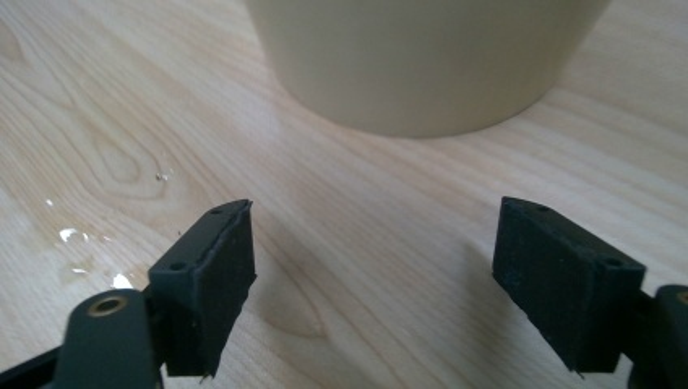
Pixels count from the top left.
Along the camera's viewing axis, the container located at (422, 55) is 9.7 cm out.
Seen from the camera, of the point at (122, 234) and the point at (518, 271) the further one is the point at (122, 234).
The camera is separated from the point at (471, 206) by 11.8 cm.
